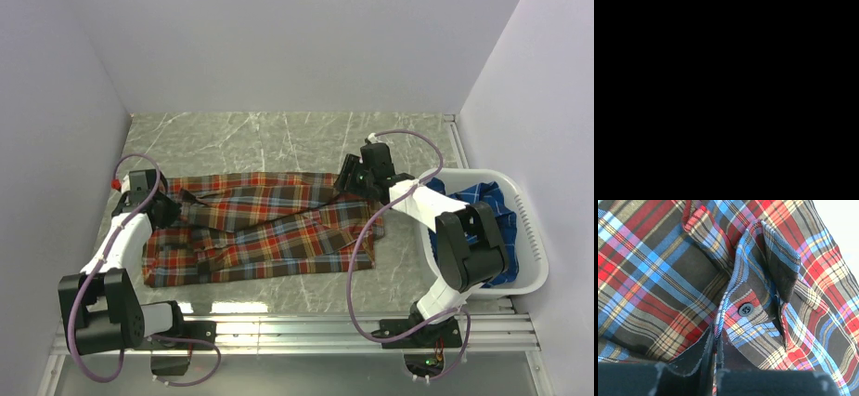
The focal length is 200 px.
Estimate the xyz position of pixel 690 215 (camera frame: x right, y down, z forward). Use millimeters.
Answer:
(-33, -71, 171)

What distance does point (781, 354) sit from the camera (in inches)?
8.32

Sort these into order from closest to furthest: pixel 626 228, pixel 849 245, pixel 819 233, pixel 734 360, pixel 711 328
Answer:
1. pixel 734 360
2. pixel 711 328
3. pixel 626 228
4. pixel 819 233
5. pixel 849 245

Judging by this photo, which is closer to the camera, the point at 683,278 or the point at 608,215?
the point at 608,215

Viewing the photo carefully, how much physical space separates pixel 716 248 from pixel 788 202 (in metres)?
0.083

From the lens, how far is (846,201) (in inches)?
9.69

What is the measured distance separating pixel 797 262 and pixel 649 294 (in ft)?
0.425

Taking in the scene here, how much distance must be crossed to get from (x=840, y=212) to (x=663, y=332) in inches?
9.97

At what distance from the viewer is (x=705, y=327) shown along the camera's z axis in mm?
209

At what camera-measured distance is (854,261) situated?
0.925 ft

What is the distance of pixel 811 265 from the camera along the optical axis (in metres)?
0.238

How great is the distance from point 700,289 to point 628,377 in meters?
0.167

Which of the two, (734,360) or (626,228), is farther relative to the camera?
(626,228)

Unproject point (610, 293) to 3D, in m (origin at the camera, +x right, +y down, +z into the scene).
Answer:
(-0.102, -0.004, 0.166)

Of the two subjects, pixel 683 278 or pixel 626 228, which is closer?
pixel 626 228

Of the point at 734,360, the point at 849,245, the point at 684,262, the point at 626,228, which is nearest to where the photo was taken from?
the point at 734,360

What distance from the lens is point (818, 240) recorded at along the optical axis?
22.4cm

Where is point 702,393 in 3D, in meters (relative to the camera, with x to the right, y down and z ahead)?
(-0.008, 0.028, 0.056)

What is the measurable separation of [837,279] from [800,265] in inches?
2.44

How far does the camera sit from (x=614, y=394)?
29 millimetres

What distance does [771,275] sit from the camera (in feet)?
0.628

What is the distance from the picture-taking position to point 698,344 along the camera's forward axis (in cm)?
10.4

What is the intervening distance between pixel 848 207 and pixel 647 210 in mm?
237
